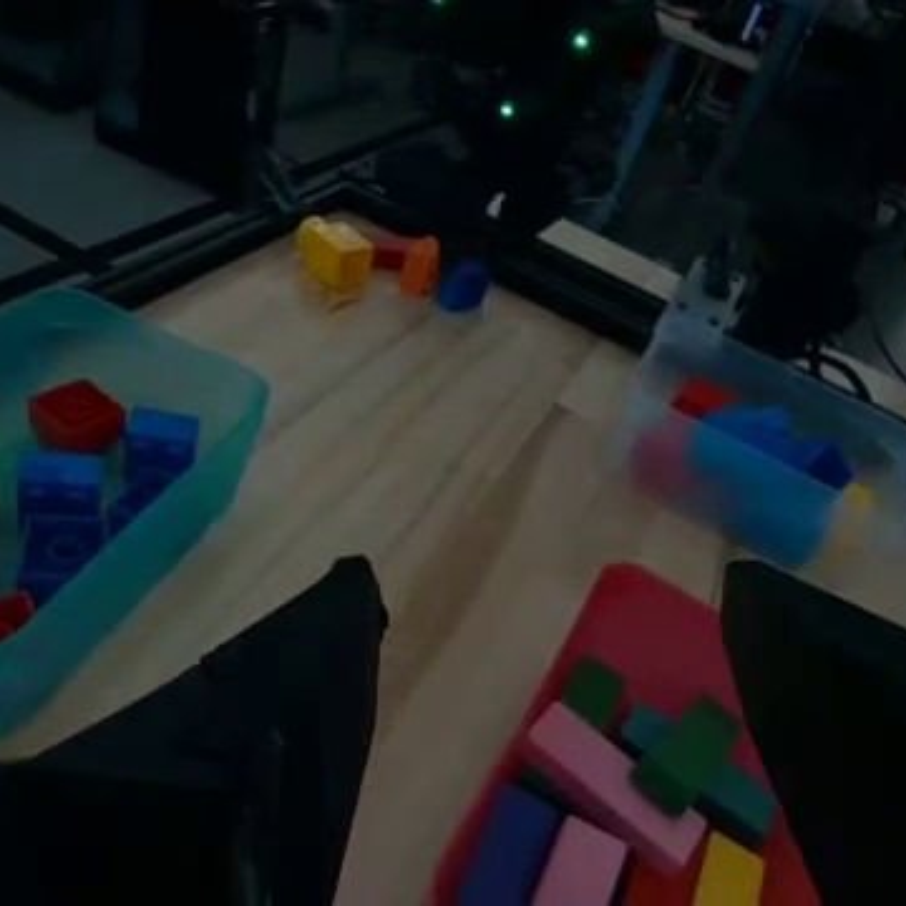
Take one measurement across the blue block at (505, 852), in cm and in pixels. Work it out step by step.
Real size ≈ 2.5 cm
Edges: (477, 841), (543, 867)
Size in pixels = √((543 − 477)² + (867 − 841)²) = 71 px
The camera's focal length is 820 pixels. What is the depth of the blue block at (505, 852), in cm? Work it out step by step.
Distance = focal length × real size / size in pixels = 820 × 2.5 / 71 = 28.9 cm
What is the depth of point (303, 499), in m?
0.427
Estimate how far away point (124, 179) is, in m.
2.313
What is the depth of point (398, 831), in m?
0.312
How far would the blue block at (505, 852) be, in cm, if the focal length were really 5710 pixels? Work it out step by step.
Distance = focal length × real size / size in pixels = 5710 × 2.5 / 71 = 201.1 cm
